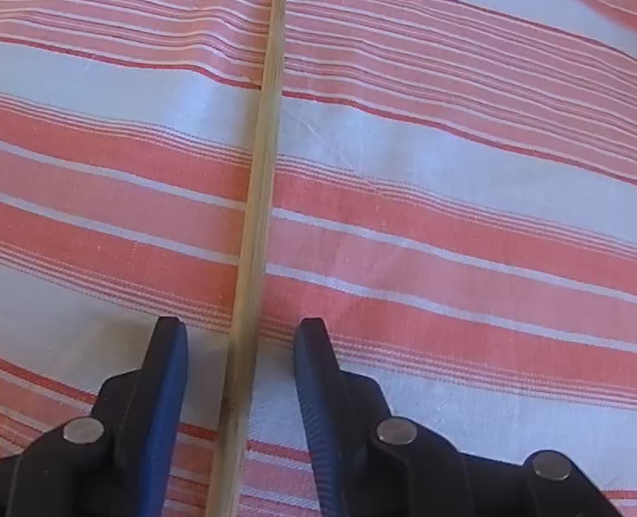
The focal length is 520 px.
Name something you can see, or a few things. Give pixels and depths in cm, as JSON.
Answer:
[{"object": "striped cloth", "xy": [499, 118], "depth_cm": 17.3}]

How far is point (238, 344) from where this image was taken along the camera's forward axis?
0.12 m

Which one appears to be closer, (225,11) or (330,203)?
(330,203)

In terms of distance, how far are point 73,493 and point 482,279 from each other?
4.64 inches

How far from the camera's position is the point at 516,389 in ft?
0.43

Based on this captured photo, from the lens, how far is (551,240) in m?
0.15

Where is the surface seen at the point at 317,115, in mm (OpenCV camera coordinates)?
(0, -45, 161)

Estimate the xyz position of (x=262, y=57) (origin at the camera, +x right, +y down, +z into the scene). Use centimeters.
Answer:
(-1.8, -7.0, 17.0)

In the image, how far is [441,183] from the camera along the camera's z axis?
0.16m

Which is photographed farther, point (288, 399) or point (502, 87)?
point (502, 87)

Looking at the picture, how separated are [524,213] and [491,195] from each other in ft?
0.04

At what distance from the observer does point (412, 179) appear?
0.510 ft

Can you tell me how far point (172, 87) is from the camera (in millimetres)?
158

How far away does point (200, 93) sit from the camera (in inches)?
6.24

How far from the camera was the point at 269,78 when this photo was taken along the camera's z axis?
0.17 m

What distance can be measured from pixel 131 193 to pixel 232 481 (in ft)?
0.27

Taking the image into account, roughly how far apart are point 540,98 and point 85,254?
16.9cm

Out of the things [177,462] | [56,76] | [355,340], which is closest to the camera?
[177,462]
